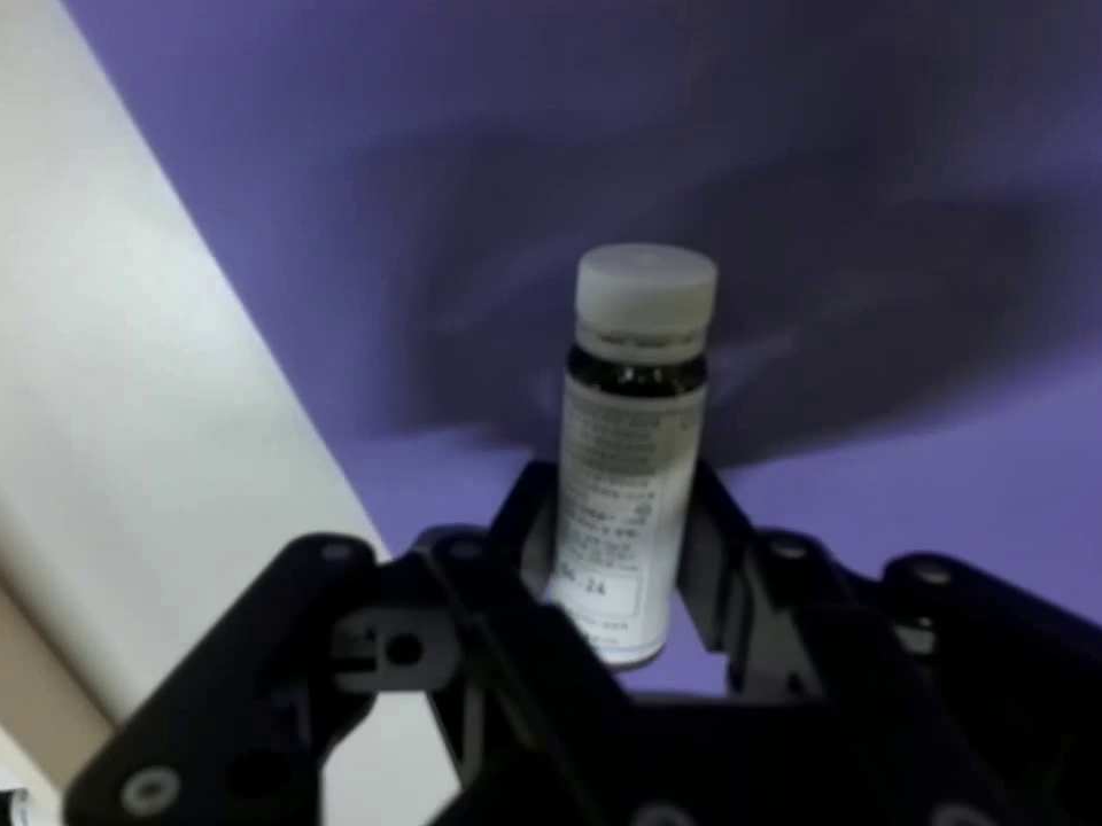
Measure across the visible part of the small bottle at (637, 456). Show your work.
Real size: about 2.4 cm
Opposite edges: (559, 449), (696, 462)
Size in the image = sqrt((696 - 559)^2 + (462 - 449)^2) = 138 px
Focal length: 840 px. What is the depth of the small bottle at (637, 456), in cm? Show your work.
Depth = focal length * real size / size in the image = 840 * 2.4 / 138 = 14.6 cm
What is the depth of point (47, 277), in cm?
15.4
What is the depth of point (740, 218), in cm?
14.2
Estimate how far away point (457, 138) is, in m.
0.14
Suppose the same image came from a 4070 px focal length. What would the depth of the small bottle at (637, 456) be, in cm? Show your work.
Depth = focal length * real size / size in the image = 4070 * 2.4 / 138 = 70.8 cm
